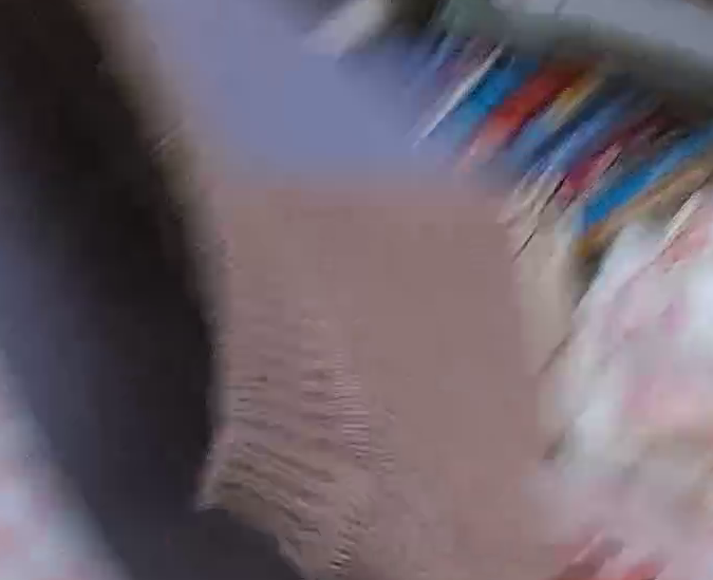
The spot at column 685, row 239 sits 16.0 in from the camera.
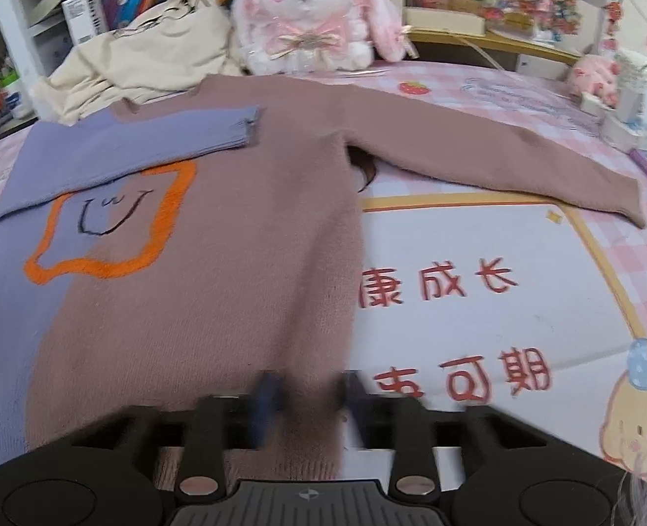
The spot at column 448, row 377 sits 6.6 in from the camera.
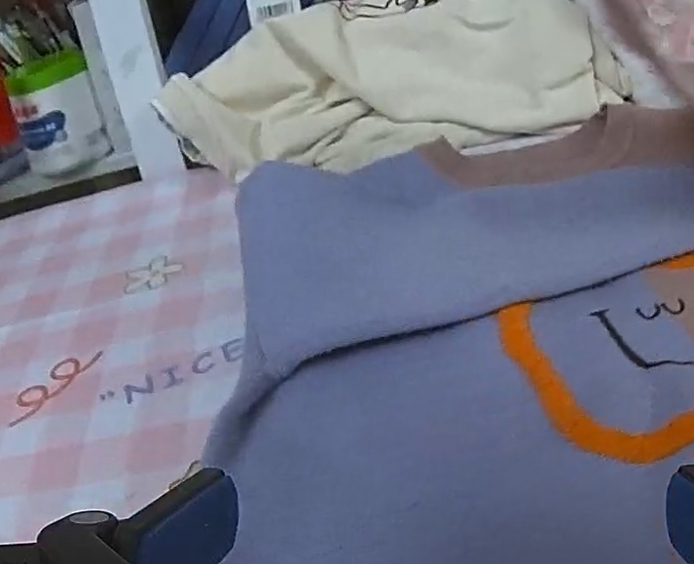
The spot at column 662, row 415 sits 9.6 in from the camera.
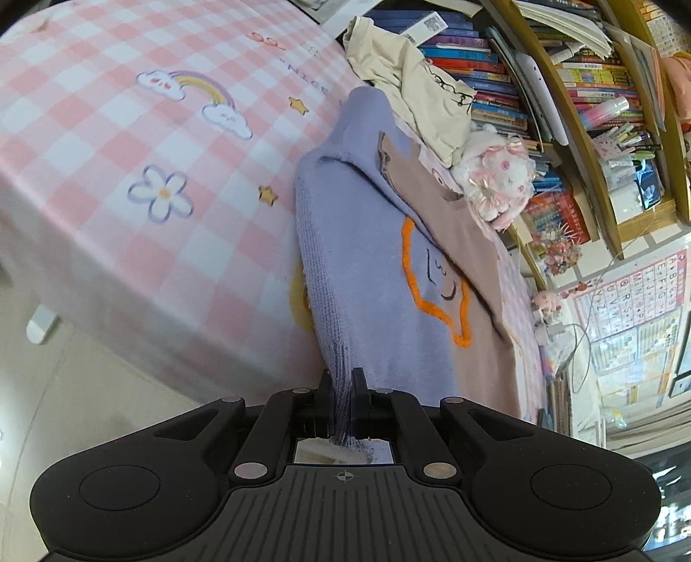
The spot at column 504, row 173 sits 21.9 in from the camera.
